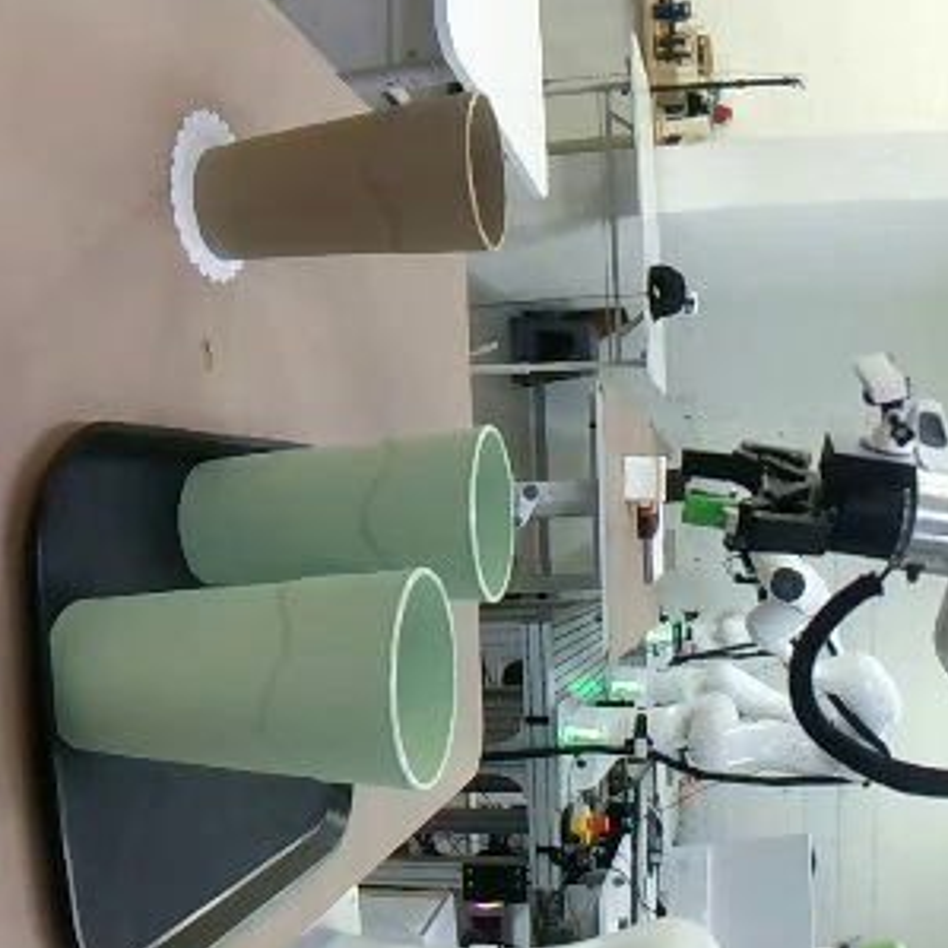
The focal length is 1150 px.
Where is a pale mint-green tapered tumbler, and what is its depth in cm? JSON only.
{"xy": [318, 680], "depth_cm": 40.8}
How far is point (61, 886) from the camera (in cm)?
43.2
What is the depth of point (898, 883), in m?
5.461
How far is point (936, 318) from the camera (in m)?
4.878
